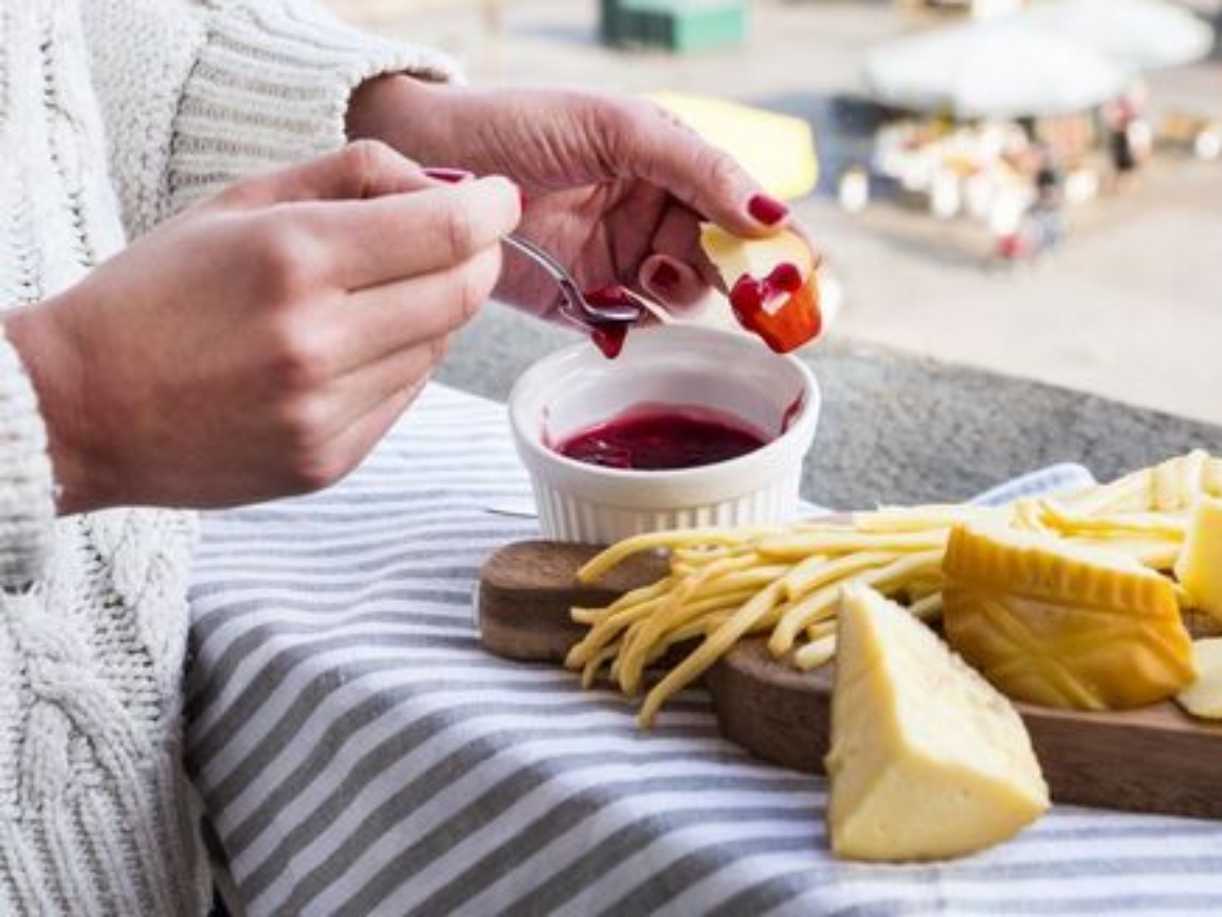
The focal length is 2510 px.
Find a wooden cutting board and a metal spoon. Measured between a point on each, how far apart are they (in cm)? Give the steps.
Wooden cutting board: at (1066, 744), depth ≈ 63.3 cm
Metal spoon: at (573, 293), depth ≈ 74.4 cm
Gap across the image ≈ 17.8 cm
Depth gap = 74.4 - 63.3 = 11.1 cm
Total distance = √(gap across the image² + depth gap²) = √(17.8² + 11.1²) = 21.0 cm
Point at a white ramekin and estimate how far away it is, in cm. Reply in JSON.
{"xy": [674, 385], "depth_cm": 76.6}
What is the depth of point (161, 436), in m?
0.61
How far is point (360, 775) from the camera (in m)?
0.69
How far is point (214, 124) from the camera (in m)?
0.79
